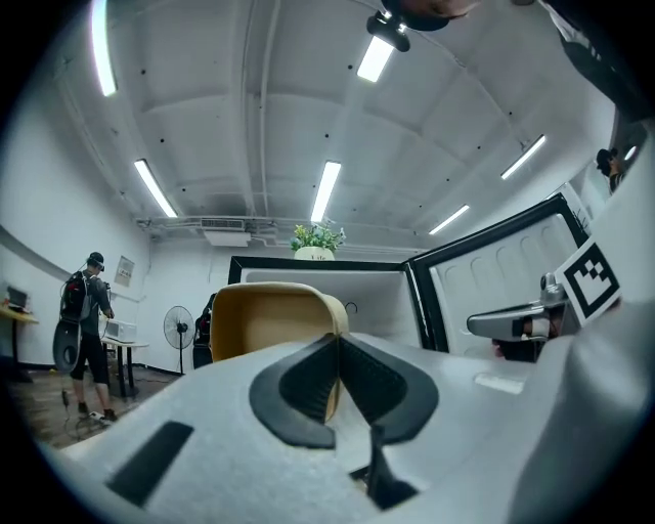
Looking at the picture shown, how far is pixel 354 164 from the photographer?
255.2 centimetres

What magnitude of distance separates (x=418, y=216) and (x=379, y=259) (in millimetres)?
1755

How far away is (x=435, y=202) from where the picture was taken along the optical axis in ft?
11.589

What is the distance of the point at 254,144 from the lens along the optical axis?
1868 mm

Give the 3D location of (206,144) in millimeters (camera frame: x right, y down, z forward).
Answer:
(-1879, -1765, 1625)

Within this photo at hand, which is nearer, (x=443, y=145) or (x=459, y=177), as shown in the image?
(x=443, y=145)

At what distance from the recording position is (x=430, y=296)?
0.972 feet

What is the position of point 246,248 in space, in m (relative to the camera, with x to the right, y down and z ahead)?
(-2.007, -0.304, 3.416)

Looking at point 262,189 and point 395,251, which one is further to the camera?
point 395,251

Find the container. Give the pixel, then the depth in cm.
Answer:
(269, 319), 14.8 cm

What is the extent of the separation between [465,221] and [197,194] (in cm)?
693.2

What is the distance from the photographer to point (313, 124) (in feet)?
5.971

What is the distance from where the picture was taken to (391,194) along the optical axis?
3.322 m

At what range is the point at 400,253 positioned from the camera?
13.641 ft

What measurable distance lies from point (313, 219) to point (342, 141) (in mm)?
1393

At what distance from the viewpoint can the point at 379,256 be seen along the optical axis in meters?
4.083

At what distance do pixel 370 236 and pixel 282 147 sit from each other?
9.579 feet

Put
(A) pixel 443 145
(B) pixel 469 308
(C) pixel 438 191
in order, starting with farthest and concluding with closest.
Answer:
1. (C) pixel 438 191
2. (A) pixel 443 145
3. (B) pixel 469 308
